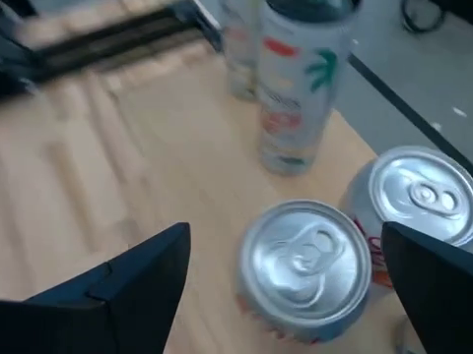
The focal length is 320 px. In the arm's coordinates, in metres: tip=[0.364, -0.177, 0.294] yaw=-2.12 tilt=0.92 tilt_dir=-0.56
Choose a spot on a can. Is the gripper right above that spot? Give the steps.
Can: pixel (304, 271)
Going straight down, the gripper lands at: (283, 263)
Offset right in the image: about 0.009 m
Offset up in the image: about -0.004 m
Image right, in the arm's axes = (cos(yaw), sin(yaw)) = (cos(-2.12), sin(-2.12)) = (-0.522, -0.853)
Image up, in the arm's axes = (-sin(yaw), cos(yaw)) = (0.853, -0.522)
Move = offset right * image right + offset up * image up = 0.009 * (-0.522, -0.853) + (-0.004) * (0.853, -0.522) = (-0.008, -0.006) m
Target = tip + move = (0.364, -0.177) + (-0.008, -0.006) = (0.356, -0.183) m
Length of the move = sqrt((-0.008)^2 + (-0.006)^2) = 0.010 m
Lined up (within 0.02 m)? 0.010 < 0.02, so yes
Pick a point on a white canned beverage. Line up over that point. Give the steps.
White canned beverage: pixel (304, 34)
Going straight down, the gripper lands at: (283, 263)
Offset right in the image: about 0.013 m
Offset up in the image: about 0.111 m
Image right, in the arm's axes = (cos(yaw), sin(yaw)) = (cos(-2.12), sin(-2.12)) = (-0.522, -0.853)
Image up, in the arm's axes = (-sin(yaw), cos(yaw)) = (0.853, -0.522)
Move = offset right * image right + offset up * image up = 0.013 * (-0.522, -0.853) + 0.111 * (0.853, -0.522) = (0.088, -0.069) m
Target = tip + move = (0.364, -0.177) + (0.088, -0.069) = (0.452, -0.246) m
Length of the move = sqrt(0.088^2 + (-0.069)^2) = 0.112 m
Lined up already (within 0.02 m)? 0.112 >= 0.02, so no
